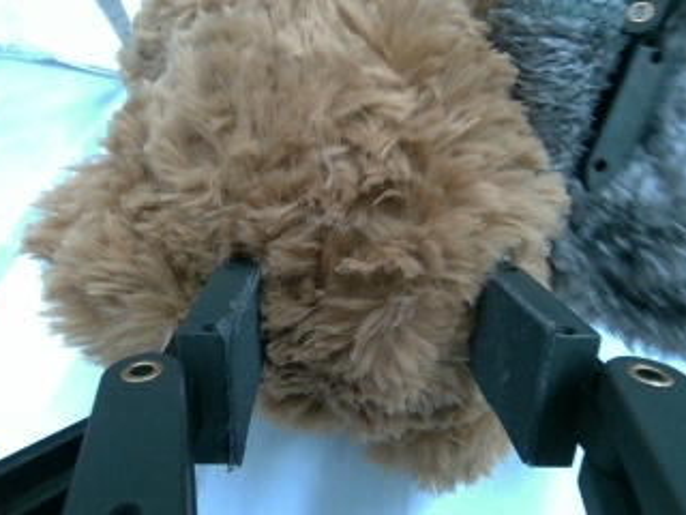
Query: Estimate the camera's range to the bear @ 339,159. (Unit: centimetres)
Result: 8.7
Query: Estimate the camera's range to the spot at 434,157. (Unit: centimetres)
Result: 9.0
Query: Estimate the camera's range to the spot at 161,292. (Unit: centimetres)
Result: 9.7
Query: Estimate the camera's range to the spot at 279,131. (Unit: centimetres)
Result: 8.9
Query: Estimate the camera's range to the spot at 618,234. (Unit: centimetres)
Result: 10.8
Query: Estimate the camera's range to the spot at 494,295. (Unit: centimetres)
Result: 8.7
